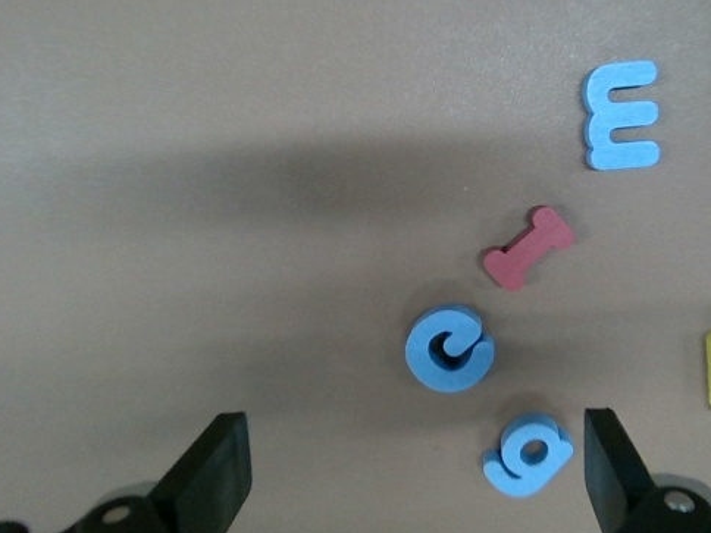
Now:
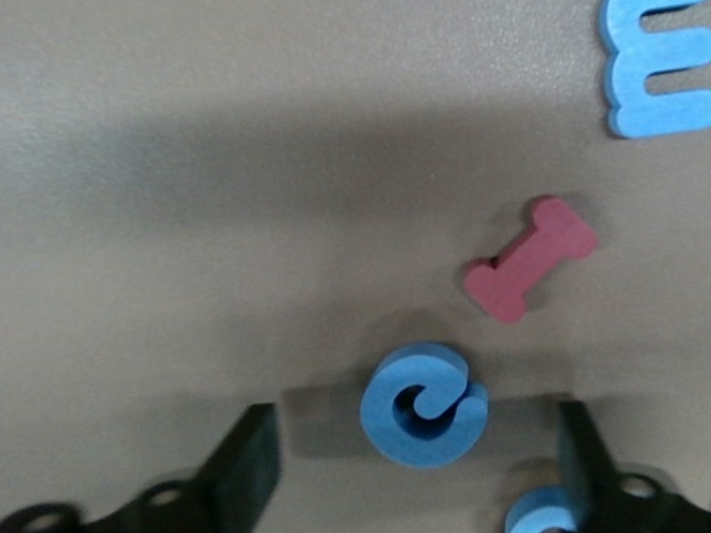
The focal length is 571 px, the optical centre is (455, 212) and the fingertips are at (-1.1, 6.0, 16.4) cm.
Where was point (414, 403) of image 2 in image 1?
[443, 344]
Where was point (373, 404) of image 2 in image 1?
[415, 344]
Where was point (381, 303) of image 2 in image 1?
[424, 274]
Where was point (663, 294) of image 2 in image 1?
[619, 278]
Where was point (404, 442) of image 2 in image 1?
[435, 372]
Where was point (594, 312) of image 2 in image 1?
[571, 287]
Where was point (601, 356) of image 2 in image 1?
[574, 319]
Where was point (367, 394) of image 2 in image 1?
[412, 336]
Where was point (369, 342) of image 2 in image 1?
[410, 302]
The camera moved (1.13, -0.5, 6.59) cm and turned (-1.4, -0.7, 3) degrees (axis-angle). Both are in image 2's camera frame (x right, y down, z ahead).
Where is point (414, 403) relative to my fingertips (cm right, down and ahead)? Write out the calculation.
Same point in image 1: (443, 344)
Lens distortion: small
With the camera's turn undone = (443, 344) rotated by (1.4, 0.7, -3) degrees = (457, 330)
Disparity in y = 330 - 403 = -73 px
Pixels from centre = 330 - 212 = 118 px
Depth = (focal length × move down - pixels from centre × move ahead) / disparity = (571 × (-0.5) - 118 × 6.59) / (-73) = (-285.5 - 777.62) / (-73) = -1063.12 / (-73) = 14.6 cm
Right of the camera = (x - centre x) × depth / focal length = (414 - 455) × 14.6 / 571 = -1.0 cm
Down from the camera = (y - centre y) × depth / focal length = (403 - 212) × 14.6 / 571 = 4.9 cm
From the fingertips = (right, down, depth) - fingertips = (-1.0, 4.9, 14.6) - (-1.1, 6.0, 16.4) = (0.1, -1.1, -1.8) cm
Would the fingertips close on that exact spot? maybe
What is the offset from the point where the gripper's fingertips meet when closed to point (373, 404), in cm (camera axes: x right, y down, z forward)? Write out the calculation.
Same point in image 1: (415, 344)
Lens distortion: small
With the camera's turn undone = (415, 344) rotated by (1.4, 0.7, -3) degrees = (429, 331)
Disparity in y = 331 - 404 = -73 px
Pixels from centre = 331 - 212 = 119 px
Depth = (focal length × move down - pixels from centre × move ahead) / disparity = (571 × (-0.5) - 119 × 6.59) / (-73) = (-285.5 - 784.21) / (-73) = -1069.71 / (-73) = 14.7 cm
Right of the camera = (x - centre x) × depth / focal length = (373 - 455) × 14.7 / 571 = -2.1 cm
Down from the camera = (y - centre y) × depth / focal length = (404 - 212) × 14.7 / 571 = 4.9 cm
From the fingertips = (right, down, depth) - fingertips = (-2.1, 4.9, 14.7) - (-1.1, 6.0, 16.4) = (-1.0, -1.1, -1.7) cm
Would the fingertips close on that exact spot? maybe
